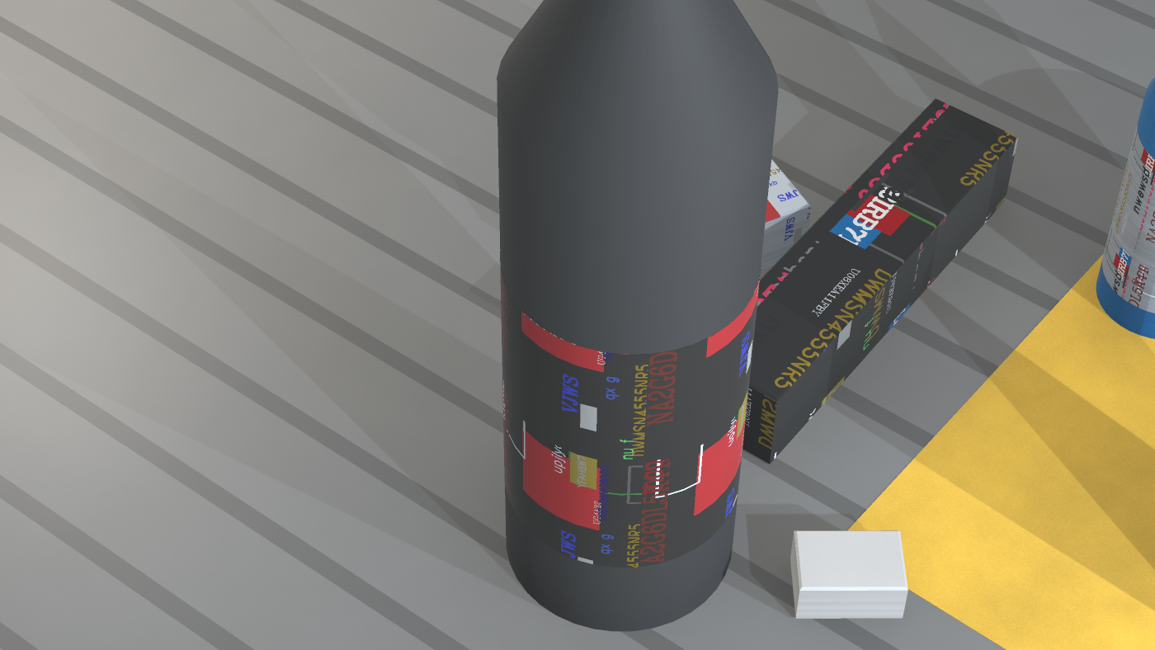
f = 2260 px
Is it the case that the block @ (848, 574) lies farther from the camera than the surface at (672, 66)? Answer: Yes.
Which sits further from the lens, the box @ (869, 265) or the surface at (700, 203)? Answer: The box @ (869, 265).
Which object, the surface at (447, 590) or the surface at (770, 54), has more distance to the camera? Answer: The surface at (770, 54).
closest to cam between the surface at (1027, 337) and the surface at (523, 393)? Answer: The surface at (523, 393).
what's the real distance the block @ (848, 574) to the box @ (869, 265) Answer: 0.144 m.
the surface at (991, 380) further than 2 m from cam Answer: No.
Estimate the real-world distance between the surface at (447, 590) and the surface at (700, 203). Answer: 0.235 m.
